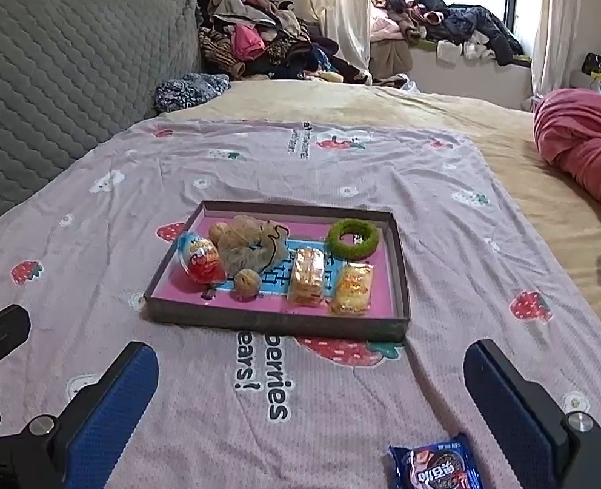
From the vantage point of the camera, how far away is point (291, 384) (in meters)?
0.342

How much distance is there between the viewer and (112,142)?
855 mm

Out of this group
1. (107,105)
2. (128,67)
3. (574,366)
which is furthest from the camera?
(128,67)

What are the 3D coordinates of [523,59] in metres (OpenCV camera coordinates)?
(1.796, -1.498, 2.346)

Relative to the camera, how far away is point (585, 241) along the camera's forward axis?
0.557 metres

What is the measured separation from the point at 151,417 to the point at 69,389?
9.8cm

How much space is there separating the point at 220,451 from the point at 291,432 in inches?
2.51

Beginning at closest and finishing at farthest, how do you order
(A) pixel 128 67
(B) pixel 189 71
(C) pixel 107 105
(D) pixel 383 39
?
(C) pixel 107 105, (A) pixel 128 67, (B) pixel 189 71, (D) pixel 383 39

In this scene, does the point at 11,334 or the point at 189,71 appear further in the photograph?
the point at 189,71

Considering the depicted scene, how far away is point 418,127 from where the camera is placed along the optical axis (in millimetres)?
1068

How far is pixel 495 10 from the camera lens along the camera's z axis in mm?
2647

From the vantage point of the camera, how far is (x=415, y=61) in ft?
8.280

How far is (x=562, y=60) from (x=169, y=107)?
9.530 feet

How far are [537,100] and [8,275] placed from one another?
310.0 cm

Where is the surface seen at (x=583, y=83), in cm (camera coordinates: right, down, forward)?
(230.9, -131.3, 218.2)

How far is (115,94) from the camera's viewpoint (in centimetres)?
103.1

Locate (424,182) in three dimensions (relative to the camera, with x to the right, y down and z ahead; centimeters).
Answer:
(24.3, -12.0, 69.6)

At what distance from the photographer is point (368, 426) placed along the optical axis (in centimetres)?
29.6

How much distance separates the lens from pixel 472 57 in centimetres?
241.4

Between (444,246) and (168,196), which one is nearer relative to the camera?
(444,246)

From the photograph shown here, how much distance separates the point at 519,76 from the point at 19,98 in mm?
3172

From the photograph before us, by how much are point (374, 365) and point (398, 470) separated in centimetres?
12.9

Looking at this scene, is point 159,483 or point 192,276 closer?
point 159,483
